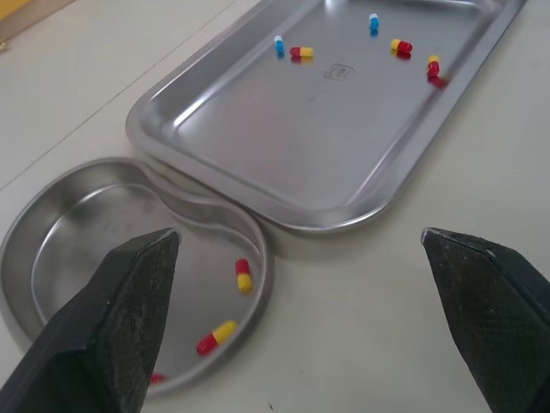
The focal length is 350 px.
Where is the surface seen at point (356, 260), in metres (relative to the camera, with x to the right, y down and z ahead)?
(0.045, 0.030, 0.193)

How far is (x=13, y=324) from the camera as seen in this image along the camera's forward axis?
19.6cm

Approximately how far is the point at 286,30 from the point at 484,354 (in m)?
0.350

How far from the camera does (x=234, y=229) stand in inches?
8.56

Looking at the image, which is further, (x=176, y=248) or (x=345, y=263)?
(x=345, y=263)

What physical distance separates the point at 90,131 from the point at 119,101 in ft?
0.139

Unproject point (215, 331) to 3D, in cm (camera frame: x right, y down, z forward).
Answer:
(-3.0, 6.4, 17.8)

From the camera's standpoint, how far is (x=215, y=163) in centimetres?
26.0

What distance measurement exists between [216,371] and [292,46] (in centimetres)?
28.5

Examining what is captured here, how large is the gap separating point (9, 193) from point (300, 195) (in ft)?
0.833

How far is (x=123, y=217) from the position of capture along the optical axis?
0.790 feet

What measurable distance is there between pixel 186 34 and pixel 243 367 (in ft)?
1.181

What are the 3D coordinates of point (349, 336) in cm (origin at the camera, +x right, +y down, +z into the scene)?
(3.6, 6.3, 16.8)

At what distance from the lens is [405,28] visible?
1.015 ft

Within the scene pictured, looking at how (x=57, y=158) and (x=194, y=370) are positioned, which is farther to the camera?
(x=57, y=158)

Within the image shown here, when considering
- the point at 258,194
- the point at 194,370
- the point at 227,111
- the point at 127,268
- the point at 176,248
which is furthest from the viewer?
the point at 227,111

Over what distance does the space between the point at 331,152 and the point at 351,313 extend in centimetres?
11.4

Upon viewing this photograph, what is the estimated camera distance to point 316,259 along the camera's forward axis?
7.77 inches

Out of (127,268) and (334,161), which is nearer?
(127,268)

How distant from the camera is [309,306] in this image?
182 mm

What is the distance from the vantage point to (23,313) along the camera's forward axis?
0.692 feet

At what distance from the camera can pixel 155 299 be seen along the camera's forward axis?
80 mm

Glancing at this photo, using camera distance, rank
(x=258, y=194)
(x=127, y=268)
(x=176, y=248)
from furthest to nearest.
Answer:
(x=258, y=194), (x=176, y=248), (x=127, y=268)
